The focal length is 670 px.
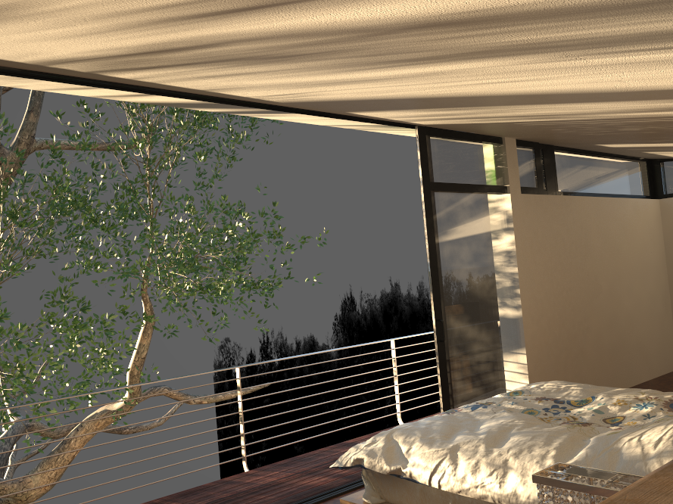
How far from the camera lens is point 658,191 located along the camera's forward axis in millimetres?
7717

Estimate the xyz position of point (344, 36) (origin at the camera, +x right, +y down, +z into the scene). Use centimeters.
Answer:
(3, -77, 239)

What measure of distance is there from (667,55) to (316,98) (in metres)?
1.97

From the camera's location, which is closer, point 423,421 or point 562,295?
point 423,421

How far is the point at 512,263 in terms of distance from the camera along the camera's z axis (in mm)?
5706

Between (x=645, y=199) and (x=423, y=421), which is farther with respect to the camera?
(x=645, y=199)

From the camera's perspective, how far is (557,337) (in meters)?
5.99

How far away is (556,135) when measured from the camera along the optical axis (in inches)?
217

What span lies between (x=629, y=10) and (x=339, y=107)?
96.5 inches

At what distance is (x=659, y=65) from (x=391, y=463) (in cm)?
212

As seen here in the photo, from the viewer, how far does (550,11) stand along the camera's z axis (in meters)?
1.99

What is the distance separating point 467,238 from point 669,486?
429 centimetres

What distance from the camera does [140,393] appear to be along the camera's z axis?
10.4m

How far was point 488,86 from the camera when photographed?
3.30 meters

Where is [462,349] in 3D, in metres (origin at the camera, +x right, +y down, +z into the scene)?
(0.98, 0.76, 5.18)

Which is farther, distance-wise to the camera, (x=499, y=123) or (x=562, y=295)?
(x=562, y=295)

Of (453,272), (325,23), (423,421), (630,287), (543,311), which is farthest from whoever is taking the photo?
(630,287)

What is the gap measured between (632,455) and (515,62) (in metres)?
1.59

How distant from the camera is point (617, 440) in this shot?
2.58 m

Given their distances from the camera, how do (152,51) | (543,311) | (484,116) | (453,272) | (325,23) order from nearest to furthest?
1. (325,23)
2. (152,51)
3. (484,116)
4. (453,272)
5. (543,311)

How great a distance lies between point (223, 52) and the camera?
273cm

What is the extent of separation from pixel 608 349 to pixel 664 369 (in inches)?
49.6

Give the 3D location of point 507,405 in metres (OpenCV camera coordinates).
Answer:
(0.94, 0.84, 3.66)
